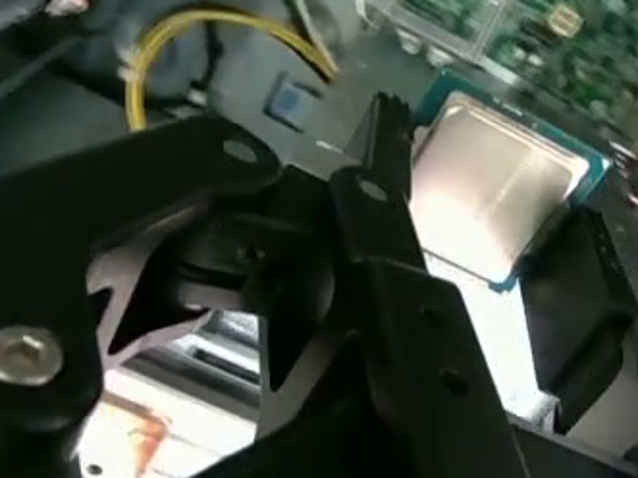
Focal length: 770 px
the spot at (x=135, y=475) camera depth	0.537 meters
camera range to the spot at (x=322, y=205)	0.114 meters
the spot at (x=347, y=401) observed depth	0.082 meters
